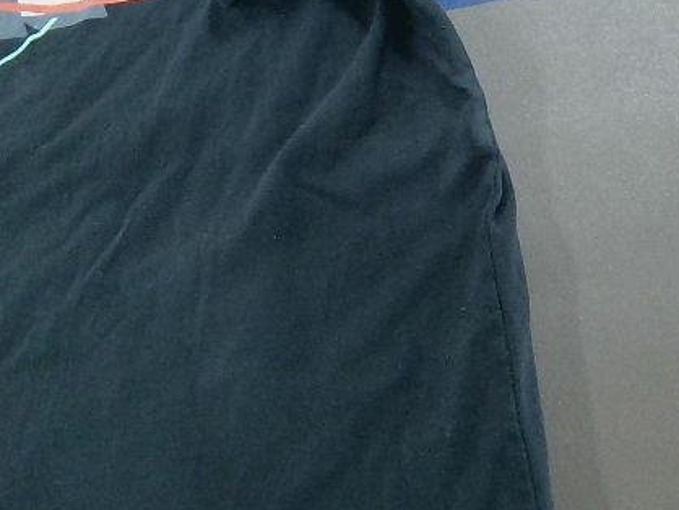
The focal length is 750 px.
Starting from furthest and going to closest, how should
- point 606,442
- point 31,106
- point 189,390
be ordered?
1. point 31,106
2. point 189,390
3. point 606,442

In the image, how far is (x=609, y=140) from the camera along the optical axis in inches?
11.79

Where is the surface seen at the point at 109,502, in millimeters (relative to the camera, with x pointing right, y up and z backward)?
(-90, -98, -310)

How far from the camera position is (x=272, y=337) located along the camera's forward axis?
314 mm

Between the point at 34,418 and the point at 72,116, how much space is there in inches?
5.83

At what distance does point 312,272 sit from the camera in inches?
12.50

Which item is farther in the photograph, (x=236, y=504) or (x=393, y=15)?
(x=393, y=15)

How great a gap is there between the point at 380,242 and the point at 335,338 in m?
0.04

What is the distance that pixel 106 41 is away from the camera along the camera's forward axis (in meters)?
0.40

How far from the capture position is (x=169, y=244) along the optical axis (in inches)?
13.52

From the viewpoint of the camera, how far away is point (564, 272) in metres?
0.29

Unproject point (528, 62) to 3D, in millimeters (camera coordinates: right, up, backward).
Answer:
(83, 85, -323)

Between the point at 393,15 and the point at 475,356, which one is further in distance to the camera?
the point at 393,15

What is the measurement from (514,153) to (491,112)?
23 millimetres

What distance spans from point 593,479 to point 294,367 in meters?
0.12

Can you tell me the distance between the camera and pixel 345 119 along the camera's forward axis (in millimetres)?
334

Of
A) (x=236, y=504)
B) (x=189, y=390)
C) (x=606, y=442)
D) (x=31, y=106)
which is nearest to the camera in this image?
(x=606, y=442)

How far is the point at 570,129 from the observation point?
30.6 centimetres

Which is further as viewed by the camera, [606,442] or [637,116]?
[637,116]

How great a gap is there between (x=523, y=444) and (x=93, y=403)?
181 mm

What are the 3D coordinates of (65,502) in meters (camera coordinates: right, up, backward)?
(-0.109, -0.099, -0.317)

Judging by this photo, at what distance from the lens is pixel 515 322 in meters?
0.27

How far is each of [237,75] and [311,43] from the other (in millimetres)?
39
